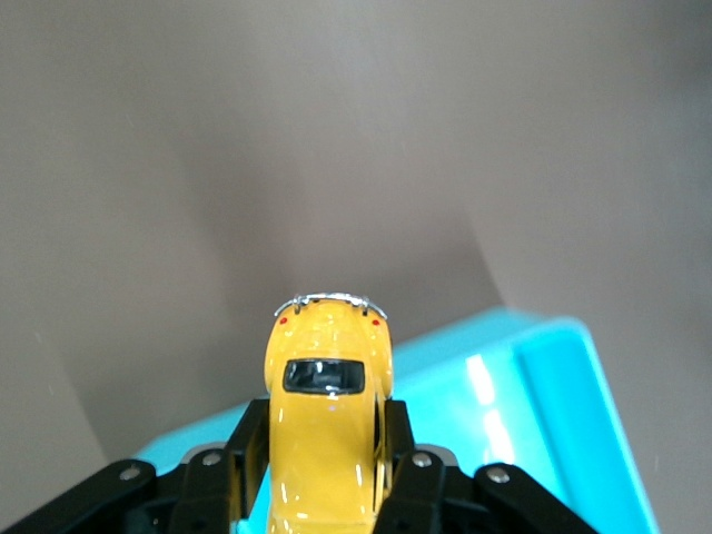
Q1. Depth-wise, the car near (x=327, y=424) or the surface at (x=594, y=316): which comes first?
A1. car near (x=327, y=424)

Q2. The surface at (x=374, y=513) and the surface at (x=642, y=136): how much farther off is the second one in metres?
A2. 0.172

Q3. Under 0.17 meters from the camera, the surface at (x=114, y=428)?
A3. no

Q4. What distance separates the bin near (x=556, y=391) from the camera in metres?
A4. 0.290

Q5. Quick one: depth of the surface at (x=661, y=185) in metres?
A5. 0.317

Q6. How far is the bin near (x=556, y=391) located from the surface at (x=253, y=165) in metres?
A6. 0.264

